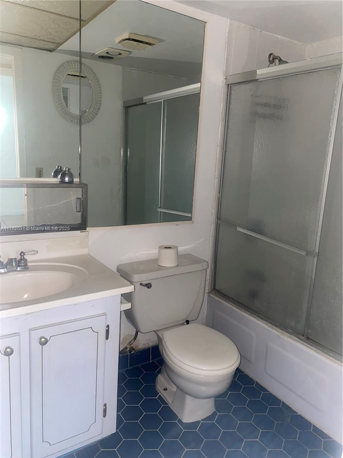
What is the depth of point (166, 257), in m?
1.981
